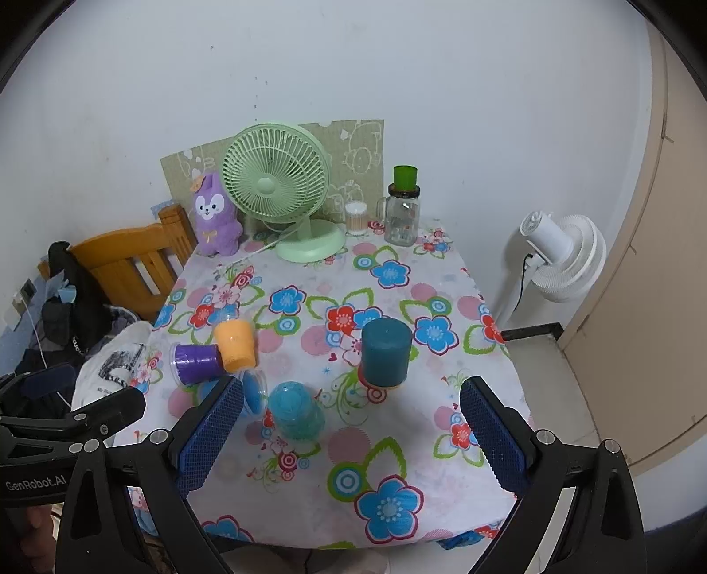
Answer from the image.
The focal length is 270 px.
Input: Find which of the point at 385,489 and the point at 221,178 lies farther from the camera. Reply in plain English.
Output: The point at 221,178 lies farther out.
Input: Find which of the point at 556,254 and the point at 400,374 lies farther from the camera. Reply in plain English.
Output: The point at 556,254 lies farther out.
Input: Find which of the point at 451,217 and the point at 213,349 lies farther from the camera. Reply in plain English.
Output: The point at 451,217 lies farther out.
Input: how far away is the point at 400,374 from the point at 556,254
Reply in plain English.
Output: It's about 61.3 centimetres.
